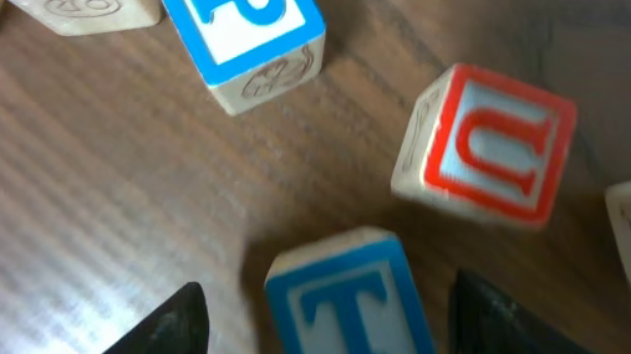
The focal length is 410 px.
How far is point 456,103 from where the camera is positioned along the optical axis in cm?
8.9

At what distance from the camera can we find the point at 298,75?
0.352 feet

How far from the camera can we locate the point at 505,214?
8.8cm

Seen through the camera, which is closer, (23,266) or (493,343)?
(493,343)

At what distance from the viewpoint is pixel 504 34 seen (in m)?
0.121

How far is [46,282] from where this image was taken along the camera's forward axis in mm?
114

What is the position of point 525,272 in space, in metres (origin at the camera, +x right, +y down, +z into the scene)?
(0.061, 0.028, 0.117)

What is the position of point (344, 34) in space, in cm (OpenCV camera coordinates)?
(0.9, -4.3, 12.0)

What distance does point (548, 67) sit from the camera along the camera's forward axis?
0.121 m

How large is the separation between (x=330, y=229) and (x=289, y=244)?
1.3 centimetres

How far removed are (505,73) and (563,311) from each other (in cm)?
7.2

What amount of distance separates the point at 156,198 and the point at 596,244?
0.130m

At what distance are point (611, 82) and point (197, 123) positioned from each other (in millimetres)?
126

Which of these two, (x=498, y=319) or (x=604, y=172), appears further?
(x=604, y=172)

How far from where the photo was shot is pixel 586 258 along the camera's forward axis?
11.8 cm

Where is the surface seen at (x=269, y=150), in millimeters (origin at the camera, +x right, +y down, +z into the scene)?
(-13, -8, 118)

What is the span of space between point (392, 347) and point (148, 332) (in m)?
0.048

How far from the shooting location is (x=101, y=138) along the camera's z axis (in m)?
0.117

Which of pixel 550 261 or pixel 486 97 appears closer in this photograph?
pixel 486 97

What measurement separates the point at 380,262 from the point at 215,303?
2.12 inches

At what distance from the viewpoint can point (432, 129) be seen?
0.090 metres
